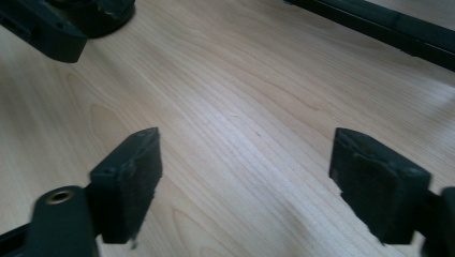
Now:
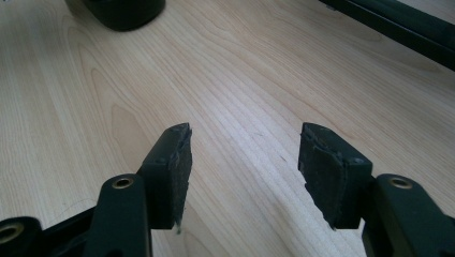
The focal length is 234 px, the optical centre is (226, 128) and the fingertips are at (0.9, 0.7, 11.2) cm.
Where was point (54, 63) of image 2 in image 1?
[27, 72]
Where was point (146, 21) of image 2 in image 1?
[118, 27]
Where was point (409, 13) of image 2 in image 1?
[357, 3]
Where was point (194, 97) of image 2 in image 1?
[171, 90]
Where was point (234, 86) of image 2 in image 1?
[207, 76]
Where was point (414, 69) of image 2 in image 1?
[363, 48]
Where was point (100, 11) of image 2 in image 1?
[73, 20]
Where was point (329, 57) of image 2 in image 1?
[291, 44]
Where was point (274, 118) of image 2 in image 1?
[251, 104]
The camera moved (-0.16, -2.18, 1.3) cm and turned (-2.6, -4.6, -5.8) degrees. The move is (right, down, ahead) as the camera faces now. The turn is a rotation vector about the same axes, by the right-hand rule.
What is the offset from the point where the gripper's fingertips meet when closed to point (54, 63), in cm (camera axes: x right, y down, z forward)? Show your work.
In image 1: (27, 72)
Lens distortion: small
Without the rotation = (27, 72) rotated by (2.6, 4.6, 5.8) degrees = (62, 46)
Parallax in y = 46 - 63 = -17 px
Pixels from centre = 46 - 128 = -82 px
Depth = (focal length * move down - pixels from centre * move ahead) / parallax = (234 * (-2.18) - (-82) * 1.3) / (-17) = (-510.12 - (-106.6)) / (-17) = -403.52 / (-17) = 23.7 cm
Right of the camera: about -17.7 cm
Down from the camera: about -6.6 cm
Offset = (right, down, depth) - fingertips = (-17.7, -6.6, 23.7) - (0.9, 0.7, 11.2) = (-18.6, -7.3, 12.5) cm
Between the fingers? no
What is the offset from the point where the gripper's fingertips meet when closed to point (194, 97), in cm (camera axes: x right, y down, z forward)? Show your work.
In image 1: (171, 90)
Lens distortion: small
Without the rotation = (171, 90) rotated by (2.6, 4.6, 5.8) degrees = (195, 75)
Parallax in y = 75 - 97 = -22 px
Pixels from centre = 75 - 128 = -53 px
Depth = (focal length * move down - pixels from centre * move ahead) / parallax = (234 * (-2.18) - (-53) * 1.3) / (-22) = (-510.12 - (-68.9)) / (-22) = -441.22 / (-22) = 20.1 cm
Right of the camera = (x - centre x) * depth / focal length = (194 - 226) * 20.1 / 234 = -2.7 cm
Down from the camera = (y - centre y) * depth / focal length = (97 - 128) * 20.1 / 234 = -2.7 cm
Offset = (right, down, depth) - fingertips = (-2.7, -2.7, 20.1) - (0.9, 0.7, 11.2) = (-3.6, -3.4, 8.9) cm
Between the fingers? no
